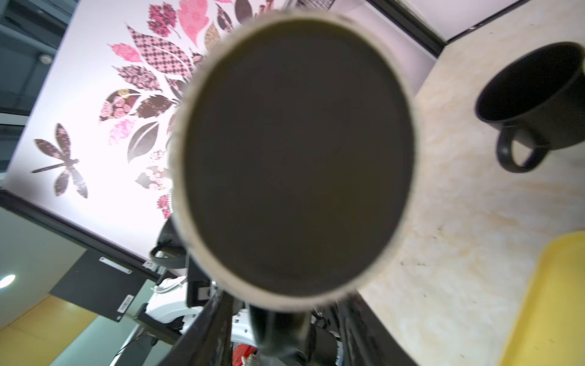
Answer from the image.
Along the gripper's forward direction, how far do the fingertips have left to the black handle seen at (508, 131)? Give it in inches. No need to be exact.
6 in.
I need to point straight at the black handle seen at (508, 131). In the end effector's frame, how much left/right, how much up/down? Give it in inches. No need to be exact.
Right 10 in; up 1 in.
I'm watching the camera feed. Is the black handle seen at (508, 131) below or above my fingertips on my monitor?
Above.
